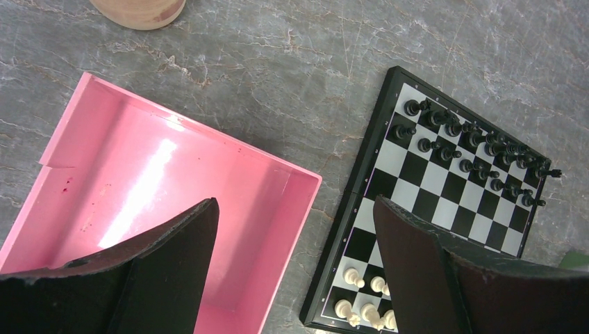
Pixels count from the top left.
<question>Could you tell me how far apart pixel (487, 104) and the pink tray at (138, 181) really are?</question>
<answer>16.2 inches</answer>
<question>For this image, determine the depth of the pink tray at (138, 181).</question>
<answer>9.8 inches</answer>
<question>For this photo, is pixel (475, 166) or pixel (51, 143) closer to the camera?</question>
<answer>pixel (51, 143)</answer>
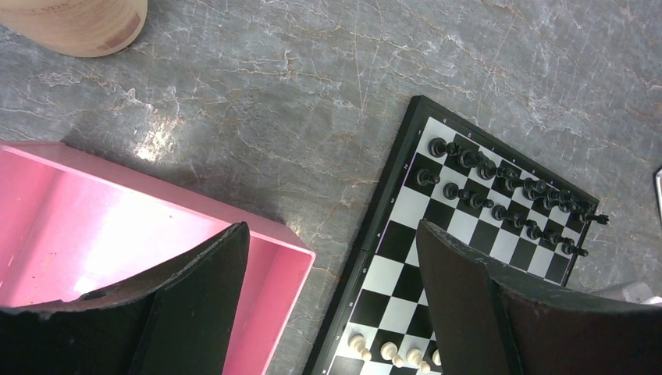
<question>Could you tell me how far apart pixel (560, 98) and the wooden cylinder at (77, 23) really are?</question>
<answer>16.7 inches</answer>
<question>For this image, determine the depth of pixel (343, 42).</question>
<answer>10.7 inches</answer>
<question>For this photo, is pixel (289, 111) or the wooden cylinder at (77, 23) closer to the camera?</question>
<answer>the wooden cylinder at (77, 23)</answer>
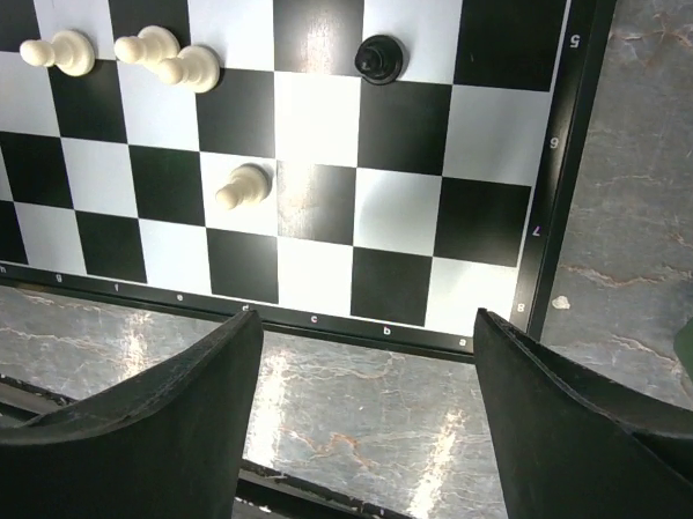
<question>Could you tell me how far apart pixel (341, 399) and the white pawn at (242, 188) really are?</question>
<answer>4.7 inches</answer>
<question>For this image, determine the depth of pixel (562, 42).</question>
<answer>6.0 inches</answer>
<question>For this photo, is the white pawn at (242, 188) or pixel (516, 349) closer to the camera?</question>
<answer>pixel (516, 349)</answer>
